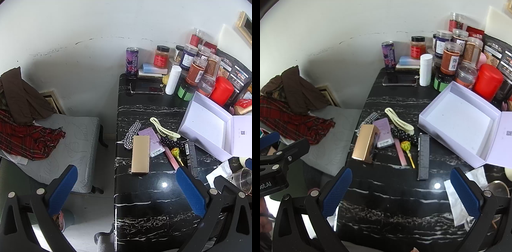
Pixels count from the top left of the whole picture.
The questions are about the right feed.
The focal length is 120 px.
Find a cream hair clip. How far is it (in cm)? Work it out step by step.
Position in the image: (399, 121)
Opposite edges: (384, 110), (413, 133)
Size in the image = √((413 − 384)² + (133 − 110)²) = 37 px
True size ≈ 11.4 cm
Depth = focal length × true size ÷ size in the image = 120 × 11.4 ÷ 37 = 37.0 cm
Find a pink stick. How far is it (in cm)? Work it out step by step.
Position in the image: (401, 153)
Opposite edges: (395, 138), (404, 166)
Size in the image = √((404 − 395)² + (166 − 138)²) = 29 px
True size ≈ 8.3 cm
Depth = focal length × true size ÷ size in the image = 120 × 8.3 ÷ 29 = 34.3 cm
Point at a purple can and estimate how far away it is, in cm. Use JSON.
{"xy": [388, 56], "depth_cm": 47.1}
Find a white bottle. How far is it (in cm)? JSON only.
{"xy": [425, 70], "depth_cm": 39.1}
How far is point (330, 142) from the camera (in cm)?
67.9
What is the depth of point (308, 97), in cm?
59.9
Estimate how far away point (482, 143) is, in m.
0.32
